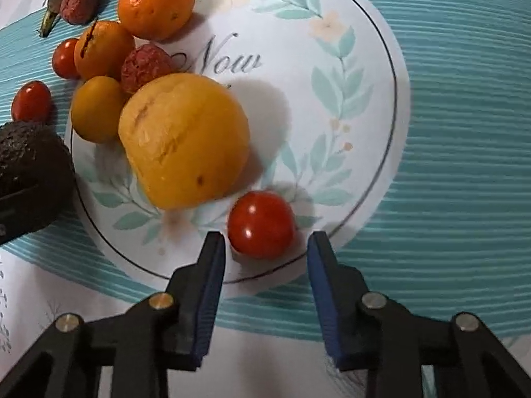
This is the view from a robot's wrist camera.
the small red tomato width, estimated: 0.027 metres.
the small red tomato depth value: 0.113 metres.
